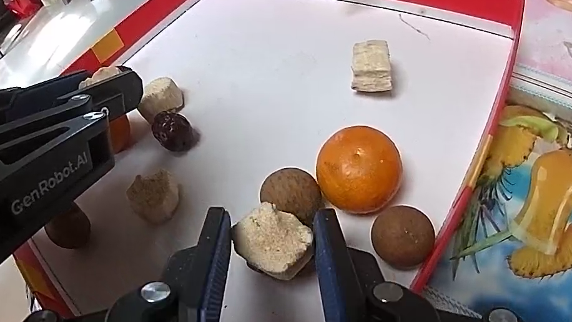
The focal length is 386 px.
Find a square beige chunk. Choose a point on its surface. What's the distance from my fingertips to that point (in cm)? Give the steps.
Where the fingertips would meet: pixel (275, 225), depth ~ 12.9 cm
Square beige chunk: pixel (372, 65), depth ~ 17.5 cm
Forward = object depth - fingertip depth = 17.5 - 12.9 = 4.6 cm
Right of the fingertips ~ 4.6 cm
Down from the fingertips ~ -6.1 cm
Total distance = sqrt(forward**2 + right**2 + down**2) = sqrt(4.6**2 + 4.6**2 + (-6.1)**2) = 8.9 cm
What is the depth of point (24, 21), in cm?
318.5
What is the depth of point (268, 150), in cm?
18.2
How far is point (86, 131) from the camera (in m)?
0.10
